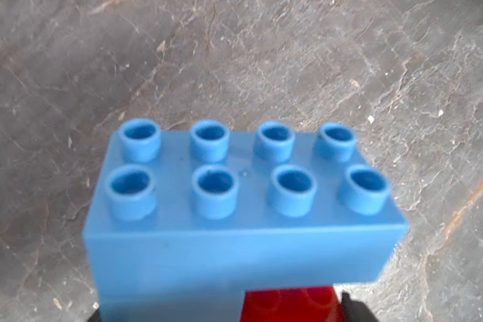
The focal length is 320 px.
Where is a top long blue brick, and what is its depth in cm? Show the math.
Pixel: (219, 210)
Edge pixels: (89, 210), (393, 202)
Apparent size = sqrt((393 - 89)^2 + (210 - 202)^2) = 304 px
Real size ≈ 6.4 cm
Depth = focal length * real size / apparent size = 320 * 6.4 / 304 = 6.7 cm
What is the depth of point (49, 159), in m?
0.18
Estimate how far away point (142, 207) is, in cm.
6.1
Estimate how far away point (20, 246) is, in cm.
17.9
